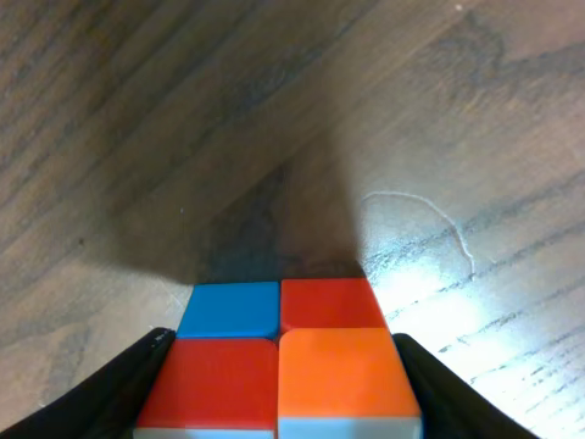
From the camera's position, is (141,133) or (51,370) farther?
(51,370)

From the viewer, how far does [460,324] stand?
0.388ft

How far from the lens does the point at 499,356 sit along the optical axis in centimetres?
12.2

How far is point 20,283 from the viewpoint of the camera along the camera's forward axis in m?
0.112

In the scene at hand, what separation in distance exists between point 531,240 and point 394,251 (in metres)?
0.037

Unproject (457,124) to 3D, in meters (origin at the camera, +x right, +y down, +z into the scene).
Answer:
(0.041, -0.023, 0.099)

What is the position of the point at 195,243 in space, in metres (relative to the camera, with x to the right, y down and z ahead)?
(-0.027, 0.007, 0.109)

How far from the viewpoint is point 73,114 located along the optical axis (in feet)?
0.315

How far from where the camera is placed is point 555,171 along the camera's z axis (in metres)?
0.103

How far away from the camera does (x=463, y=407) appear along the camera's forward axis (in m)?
0.063

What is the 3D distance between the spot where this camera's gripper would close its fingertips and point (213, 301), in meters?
0.023

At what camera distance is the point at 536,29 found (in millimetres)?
91

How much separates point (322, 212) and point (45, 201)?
74 mm

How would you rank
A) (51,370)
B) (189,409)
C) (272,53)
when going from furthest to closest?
(51,370), (272,53), (189,409)

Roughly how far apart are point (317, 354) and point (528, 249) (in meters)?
0.070

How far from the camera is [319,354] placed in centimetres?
8.0

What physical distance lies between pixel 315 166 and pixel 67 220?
6.9 cm

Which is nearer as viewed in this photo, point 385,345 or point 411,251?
point 385,345

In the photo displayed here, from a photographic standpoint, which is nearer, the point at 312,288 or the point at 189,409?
the point at 189,409

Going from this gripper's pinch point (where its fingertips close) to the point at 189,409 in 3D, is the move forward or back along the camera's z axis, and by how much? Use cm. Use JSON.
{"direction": "back", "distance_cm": 2.5}

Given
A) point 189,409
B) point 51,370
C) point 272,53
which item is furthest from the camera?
point 51,370

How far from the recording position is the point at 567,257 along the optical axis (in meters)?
0.111

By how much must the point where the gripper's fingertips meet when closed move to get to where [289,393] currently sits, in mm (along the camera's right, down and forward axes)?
(3, -4, -25)

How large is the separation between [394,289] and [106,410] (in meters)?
0.079

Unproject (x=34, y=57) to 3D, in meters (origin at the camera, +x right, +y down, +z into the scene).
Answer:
(-0.062, -0.039, 0.091)

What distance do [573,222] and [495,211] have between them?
0.022 metres

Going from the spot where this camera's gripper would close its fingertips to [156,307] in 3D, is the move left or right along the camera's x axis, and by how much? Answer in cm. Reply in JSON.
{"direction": "left", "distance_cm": 3.7}
